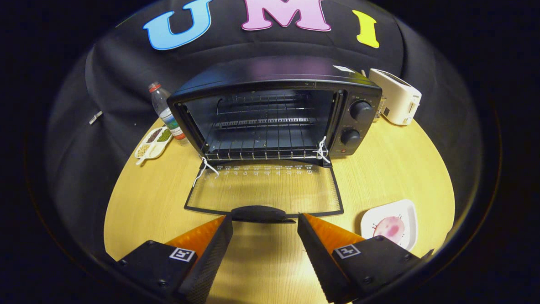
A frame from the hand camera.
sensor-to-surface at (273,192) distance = 275 mm.
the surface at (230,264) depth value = 187 mm.
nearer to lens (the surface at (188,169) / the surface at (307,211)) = The surface at (307,211).
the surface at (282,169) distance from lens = 303 mm.
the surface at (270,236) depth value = 222 mm.
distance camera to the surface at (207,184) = 293 mm.
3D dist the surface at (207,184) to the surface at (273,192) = 141 mm.
